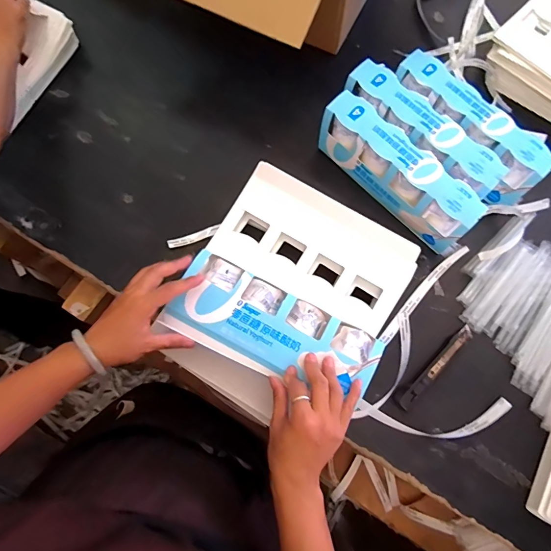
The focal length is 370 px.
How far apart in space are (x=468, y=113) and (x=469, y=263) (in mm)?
223

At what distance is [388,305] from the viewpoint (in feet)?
1.753

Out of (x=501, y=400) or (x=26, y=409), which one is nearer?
(x=26, y=409)

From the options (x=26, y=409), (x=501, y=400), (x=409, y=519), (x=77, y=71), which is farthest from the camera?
(x=77, y=71)

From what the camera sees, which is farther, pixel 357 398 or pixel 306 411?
pixel 357 398

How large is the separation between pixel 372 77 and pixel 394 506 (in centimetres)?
68.1

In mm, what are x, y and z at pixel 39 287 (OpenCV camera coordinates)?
(-478, 26, 779)

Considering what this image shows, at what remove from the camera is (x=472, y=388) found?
0.530m

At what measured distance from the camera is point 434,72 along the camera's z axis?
561 millimetres

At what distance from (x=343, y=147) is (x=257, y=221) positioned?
0.179 meters

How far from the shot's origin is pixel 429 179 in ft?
1.694

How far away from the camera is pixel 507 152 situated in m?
0.533

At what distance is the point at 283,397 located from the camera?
42.8 cm

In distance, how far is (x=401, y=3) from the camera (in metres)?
0.746

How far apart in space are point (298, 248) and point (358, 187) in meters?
0.173

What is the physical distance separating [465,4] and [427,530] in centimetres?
95.3

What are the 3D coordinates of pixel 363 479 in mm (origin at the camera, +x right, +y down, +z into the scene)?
(154, 358, 625)

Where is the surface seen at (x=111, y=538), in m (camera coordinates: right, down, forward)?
(-0.126, 0.202, 0.281)

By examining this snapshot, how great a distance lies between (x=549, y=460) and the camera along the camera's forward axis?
0.490 m

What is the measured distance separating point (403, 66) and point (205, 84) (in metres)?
0.347

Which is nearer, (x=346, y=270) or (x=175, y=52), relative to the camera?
(x=346, y=270)

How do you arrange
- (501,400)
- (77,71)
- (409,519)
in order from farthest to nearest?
(77,71)
(409,519)
(501,400)

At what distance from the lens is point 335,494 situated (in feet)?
2.048
